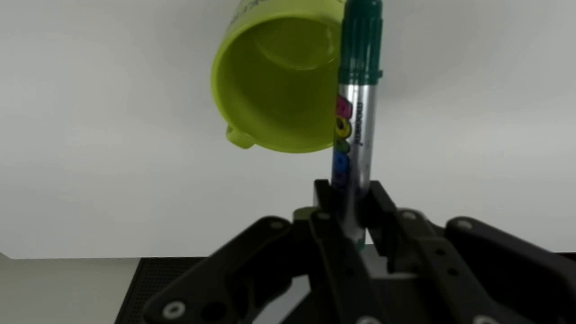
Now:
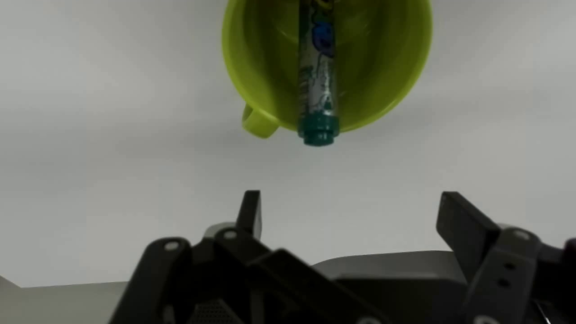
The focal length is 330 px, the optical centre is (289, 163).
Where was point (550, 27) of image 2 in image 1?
[493, 66]
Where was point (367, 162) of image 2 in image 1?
hidden
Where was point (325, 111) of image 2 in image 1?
moved
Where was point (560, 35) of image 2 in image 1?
[502, 73]
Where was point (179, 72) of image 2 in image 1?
[173, 79]
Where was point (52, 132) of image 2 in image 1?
[52, 121]
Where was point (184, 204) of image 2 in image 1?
[171, 192]
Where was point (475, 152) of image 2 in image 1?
[432, 163]
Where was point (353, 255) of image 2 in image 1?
hidden
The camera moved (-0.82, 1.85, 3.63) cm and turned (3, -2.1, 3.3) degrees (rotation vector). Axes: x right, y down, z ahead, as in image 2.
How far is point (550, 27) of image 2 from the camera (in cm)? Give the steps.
Same point in image 1: (493, 66)
Lens distortion: small
With the camera's turn undone = (493, 66) rotated by (-3, 2.1, -3.3) degrees = (501, 71)
Parallax in x = 501 − 550 = -49 px
Pixels from centre = 501 − 289 = 212 px
Depth = (focal length × move right − pixels from centre × move ahead) / parallax = (330 × (-0.82) − 212 × 3.63) / (-49) = (-270.6 − 769.56) / (-49) = -1040.16 / (-49) = 21.2 cm
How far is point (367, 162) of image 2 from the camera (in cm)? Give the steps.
Same point in image 1: hidden, so can't triangulate
Depth by eye ≈ 31.8 cm
